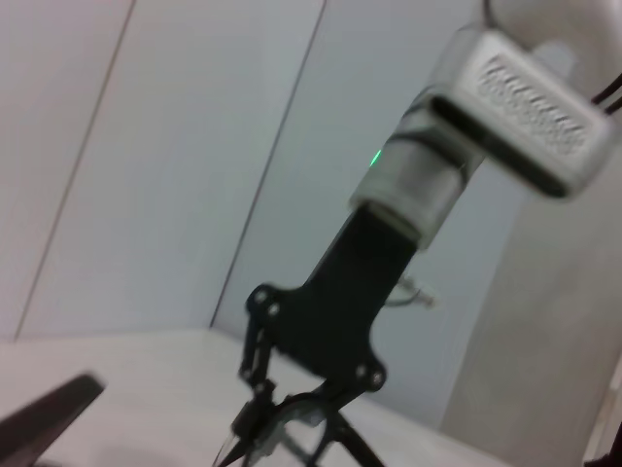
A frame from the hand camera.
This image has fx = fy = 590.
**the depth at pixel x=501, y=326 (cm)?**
170.1cm

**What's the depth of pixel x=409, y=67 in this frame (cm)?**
91.0cm

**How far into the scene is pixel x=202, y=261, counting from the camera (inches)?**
35.3in

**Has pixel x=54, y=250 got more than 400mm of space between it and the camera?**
yes

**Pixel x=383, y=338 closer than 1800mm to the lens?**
yes

